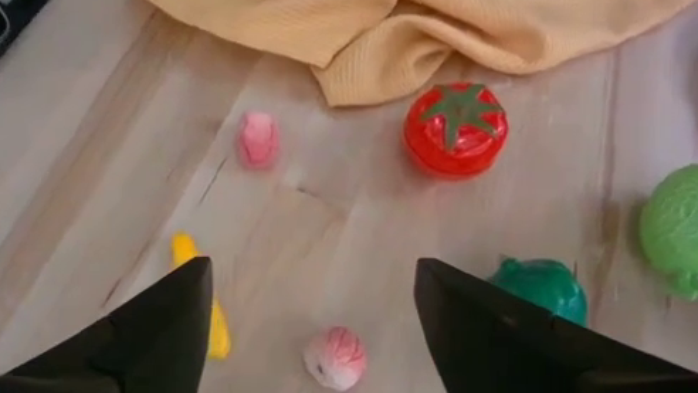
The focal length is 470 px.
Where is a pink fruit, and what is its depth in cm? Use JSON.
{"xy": [338, 358], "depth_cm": 21.1}
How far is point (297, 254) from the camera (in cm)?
25.2
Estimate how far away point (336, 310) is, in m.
0.242
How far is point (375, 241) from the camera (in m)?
0.260
